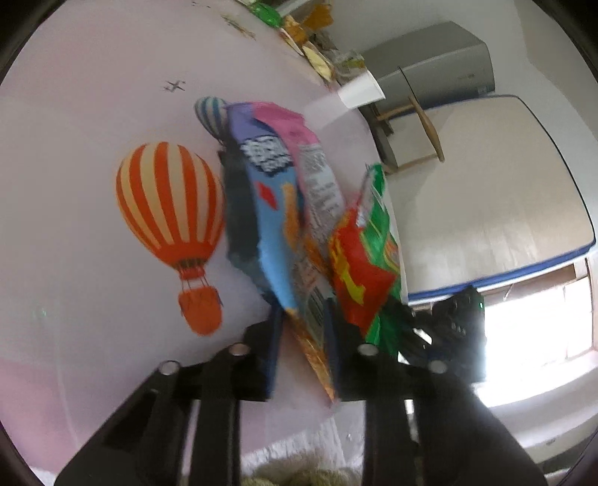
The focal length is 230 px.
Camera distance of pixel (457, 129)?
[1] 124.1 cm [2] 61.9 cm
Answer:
[1]
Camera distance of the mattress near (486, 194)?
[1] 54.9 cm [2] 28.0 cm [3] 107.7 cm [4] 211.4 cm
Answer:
[3]
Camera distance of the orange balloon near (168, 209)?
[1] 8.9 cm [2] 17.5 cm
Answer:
[1]
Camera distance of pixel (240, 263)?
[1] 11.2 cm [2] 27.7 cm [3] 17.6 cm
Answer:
[1]
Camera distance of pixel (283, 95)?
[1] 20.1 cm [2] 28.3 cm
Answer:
[1]
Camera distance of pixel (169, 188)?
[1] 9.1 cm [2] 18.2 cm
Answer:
[1]
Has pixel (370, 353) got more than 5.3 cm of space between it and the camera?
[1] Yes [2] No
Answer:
[1]
